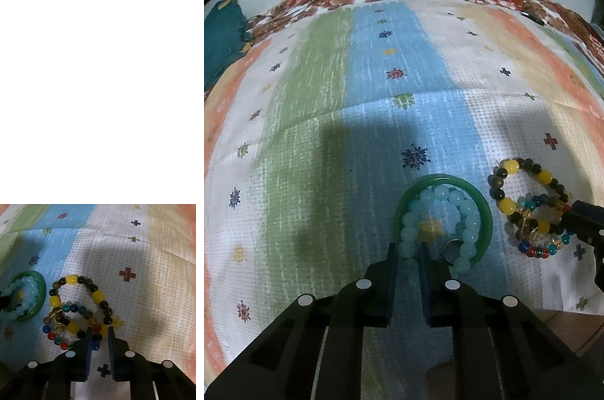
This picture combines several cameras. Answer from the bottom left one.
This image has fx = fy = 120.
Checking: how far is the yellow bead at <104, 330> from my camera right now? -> 13.1 cm
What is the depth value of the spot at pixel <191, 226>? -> 17.4 cm
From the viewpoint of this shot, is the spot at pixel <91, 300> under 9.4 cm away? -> no
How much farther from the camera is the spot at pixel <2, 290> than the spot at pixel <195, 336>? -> 3.2 cm
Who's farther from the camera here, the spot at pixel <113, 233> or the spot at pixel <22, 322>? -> the spot at pixel <113, 233>
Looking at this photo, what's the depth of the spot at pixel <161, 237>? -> 16.1 cm
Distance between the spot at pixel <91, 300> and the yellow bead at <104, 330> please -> 3.6 cm
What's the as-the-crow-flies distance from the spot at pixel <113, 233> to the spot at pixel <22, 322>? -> 18.0 cm
